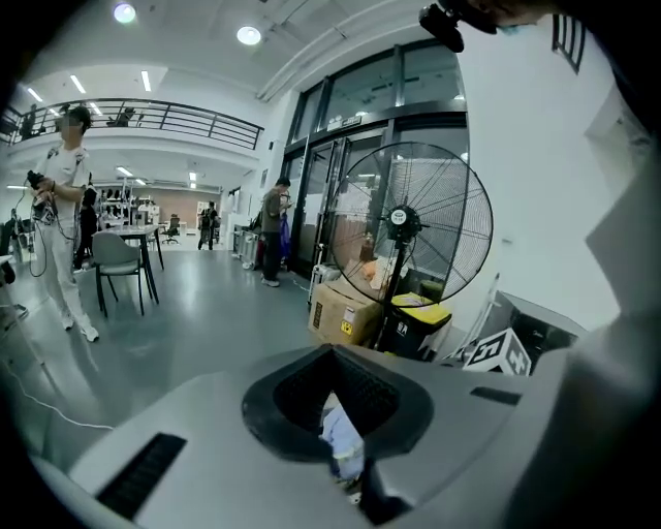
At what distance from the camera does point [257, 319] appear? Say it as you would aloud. one hundred forty-five centimetres
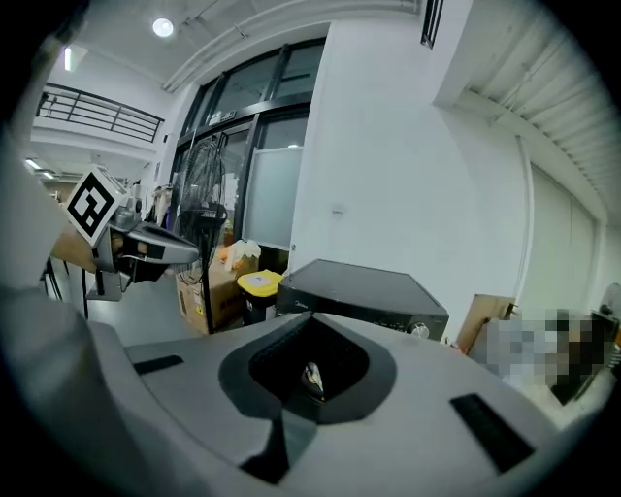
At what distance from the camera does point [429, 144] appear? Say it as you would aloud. eighty-six centimetres
